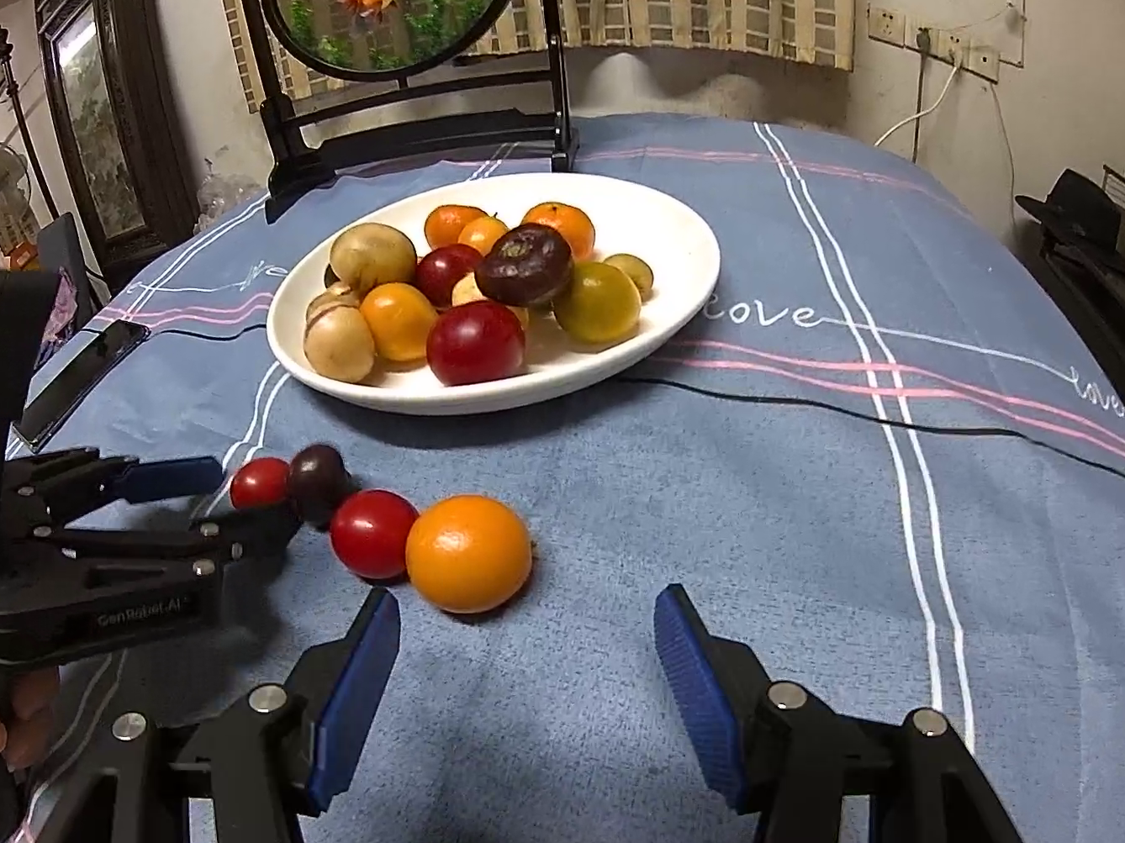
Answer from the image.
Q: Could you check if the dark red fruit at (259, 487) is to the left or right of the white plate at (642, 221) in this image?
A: Left.
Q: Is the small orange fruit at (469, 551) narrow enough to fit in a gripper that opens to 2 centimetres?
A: Nope.
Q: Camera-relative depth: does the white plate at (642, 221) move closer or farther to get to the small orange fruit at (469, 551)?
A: Closer.
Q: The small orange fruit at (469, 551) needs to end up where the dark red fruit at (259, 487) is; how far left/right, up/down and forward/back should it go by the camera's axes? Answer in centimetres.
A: 9.0 centimetres left, then 1.6 centimetres up, then 3.9 centimetres forward.
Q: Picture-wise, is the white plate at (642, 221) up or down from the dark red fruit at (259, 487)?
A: Up.
